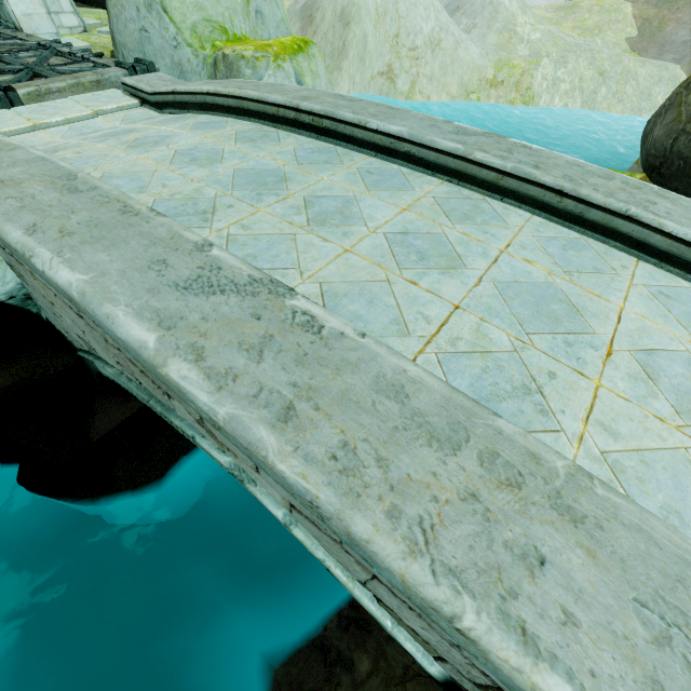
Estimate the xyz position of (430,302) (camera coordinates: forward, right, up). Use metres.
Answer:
(2.27, 0.56, 0.28)

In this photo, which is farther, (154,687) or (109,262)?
(154,687)

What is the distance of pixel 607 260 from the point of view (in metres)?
2.81

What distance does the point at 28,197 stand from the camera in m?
2.24

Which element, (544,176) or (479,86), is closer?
(544,176)

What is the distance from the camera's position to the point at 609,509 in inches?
47.3

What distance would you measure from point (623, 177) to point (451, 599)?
3722mm

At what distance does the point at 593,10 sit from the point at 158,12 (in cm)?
6033

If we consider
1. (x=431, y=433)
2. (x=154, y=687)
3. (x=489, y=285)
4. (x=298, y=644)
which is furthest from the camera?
(x=154, y=687)

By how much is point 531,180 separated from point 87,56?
29.3 ft

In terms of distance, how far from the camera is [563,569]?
42.0 inches

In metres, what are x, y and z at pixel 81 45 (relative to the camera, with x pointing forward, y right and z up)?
(8.13, -6.21, 7.05)

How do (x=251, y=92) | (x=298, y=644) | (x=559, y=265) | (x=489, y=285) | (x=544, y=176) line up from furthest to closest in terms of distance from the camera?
(x=298, y=644)
(x=251, y=92)
(x=544, y=176)
(x=559, y=265)
(x=489, y=285)

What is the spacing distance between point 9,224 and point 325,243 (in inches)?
75.2

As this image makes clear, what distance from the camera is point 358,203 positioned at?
10.1ft

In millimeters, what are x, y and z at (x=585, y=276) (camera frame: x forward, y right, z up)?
(2635, 1832, 523)

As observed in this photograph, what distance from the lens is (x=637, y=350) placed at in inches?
86.7

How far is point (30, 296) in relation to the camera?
16.4 feet

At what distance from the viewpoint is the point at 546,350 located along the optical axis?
6.92ft

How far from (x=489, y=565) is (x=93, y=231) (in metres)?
2.50

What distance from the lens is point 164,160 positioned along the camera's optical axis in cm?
361

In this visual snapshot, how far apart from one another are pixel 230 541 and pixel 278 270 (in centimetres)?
1078
